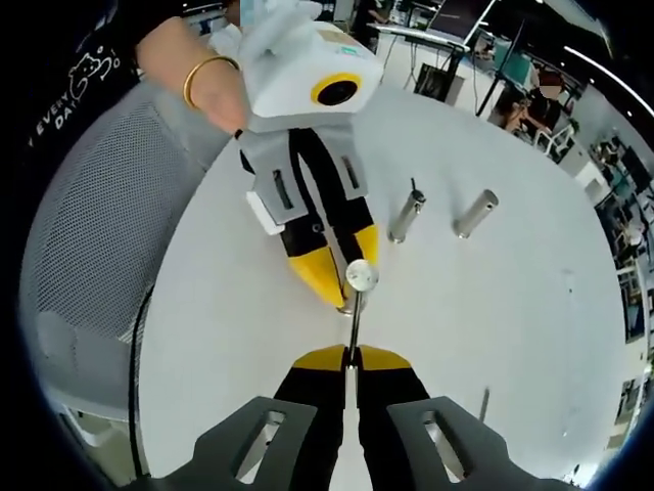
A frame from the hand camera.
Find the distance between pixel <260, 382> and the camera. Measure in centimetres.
14.2 cm
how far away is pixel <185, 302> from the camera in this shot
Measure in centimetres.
16.3 cm
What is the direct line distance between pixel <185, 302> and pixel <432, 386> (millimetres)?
237 mm
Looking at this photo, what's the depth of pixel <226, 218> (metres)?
0.207 m
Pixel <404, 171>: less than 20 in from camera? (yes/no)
Yes
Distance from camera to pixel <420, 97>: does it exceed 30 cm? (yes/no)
Yes
